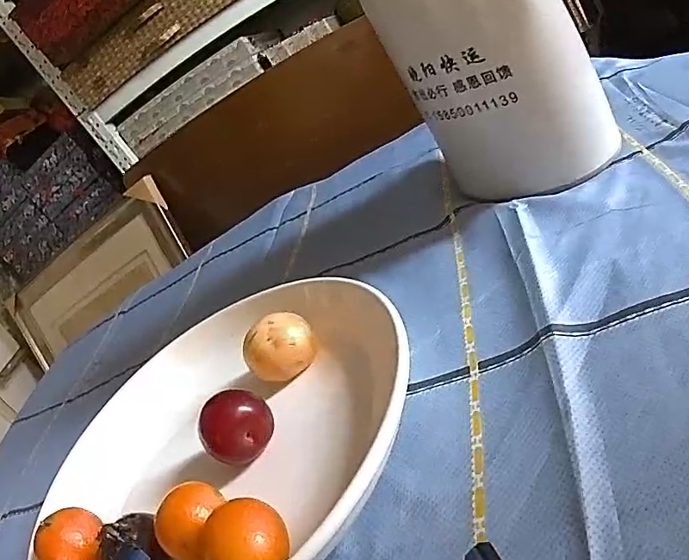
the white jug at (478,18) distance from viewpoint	12.0 inches
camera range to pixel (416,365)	10.7 inches
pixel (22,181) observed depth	53.6 inches
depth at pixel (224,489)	10.0 inches
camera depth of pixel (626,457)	6.5 inches
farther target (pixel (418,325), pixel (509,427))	pixel (418,325)
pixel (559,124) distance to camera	12.8 inches
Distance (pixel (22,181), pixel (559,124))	59.5 inches
